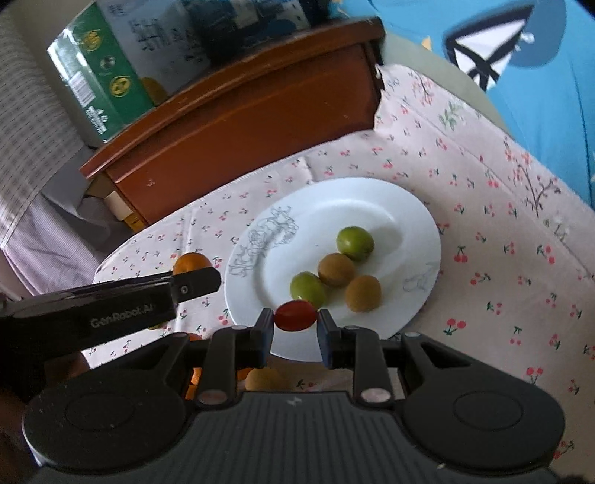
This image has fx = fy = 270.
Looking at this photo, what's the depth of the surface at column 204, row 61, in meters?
0.471 m.

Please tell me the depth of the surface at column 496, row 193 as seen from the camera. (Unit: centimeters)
19.0 cm.

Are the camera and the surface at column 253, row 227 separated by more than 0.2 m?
Yes.

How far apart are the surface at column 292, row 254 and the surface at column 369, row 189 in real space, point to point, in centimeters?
10.8 cm.

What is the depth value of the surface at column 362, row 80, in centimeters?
33.0 cm.

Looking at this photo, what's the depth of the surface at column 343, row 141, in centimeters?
37.4 cm.

